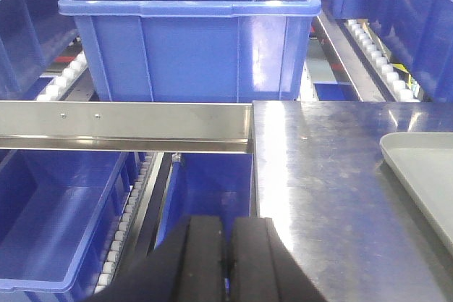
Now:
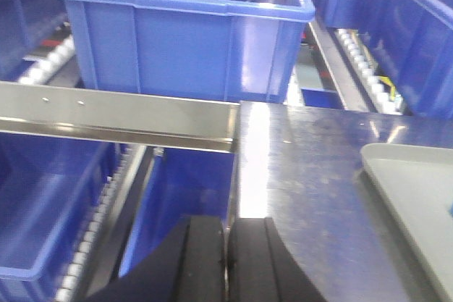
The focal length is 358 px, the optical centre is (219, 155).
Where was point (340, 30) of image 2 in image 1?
[350, 21]
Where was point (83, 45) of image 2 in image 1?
[94, 59]
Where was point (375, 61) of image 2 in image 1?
[388, 49]
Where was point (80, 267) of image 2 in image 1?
[110, 277]
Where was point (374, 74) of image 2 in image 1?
[388, 62]
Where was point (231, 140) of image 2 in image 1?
[246, 140]
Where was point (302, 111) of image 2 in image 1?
[315, 106]
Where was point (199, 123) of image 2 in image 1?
[213, 126]
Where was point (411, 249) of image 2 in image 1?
[439, 239]
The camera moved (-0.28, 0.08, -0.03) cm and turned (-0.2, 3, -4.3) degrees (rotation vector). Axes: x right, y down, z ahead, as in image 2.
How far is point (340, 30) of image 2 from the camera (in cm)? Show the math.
Match in image 1: (350, 21)
Lens distortion: small
Corrected for the turn = (350, 21) rotated by (0.2, -3, 4.3) degrees = (339, 31)
Disparity in x = 339 - 340 = -1 px, too small to triangulate
Depth by eye ~ 91.3 cm
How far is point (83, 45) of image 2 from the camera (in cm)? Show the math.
Match in image 1: (94, 59)
Lens distortion: small
Corrected for the turn = (94, 59) rotated by (0.2, -3, 4.3) degrees = (80, 46)
Disparity in x = 80 - 83 = -3 px, too small to triangulate
Depth by eye ~ 51.6 cm
